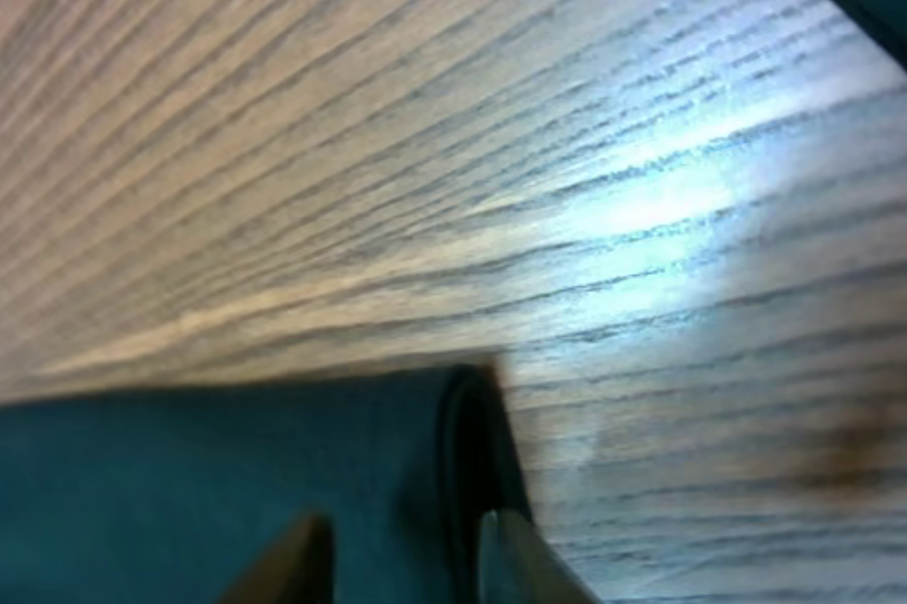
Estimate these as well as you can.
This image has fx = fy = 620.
- Estimate the left/right move needed to align the gripper with the cloth located at (x=39, y=528).
Options: right by 13 centimetres | left by 13 centimetres
- left by 13 centimetres
- Determine the axial distance between the fingertips and the cloth located at (x=39, y=528).
Options: 17 centimetres | 9 centimetres | 3 centimetres | 5 centimetres
- 9 centimetres
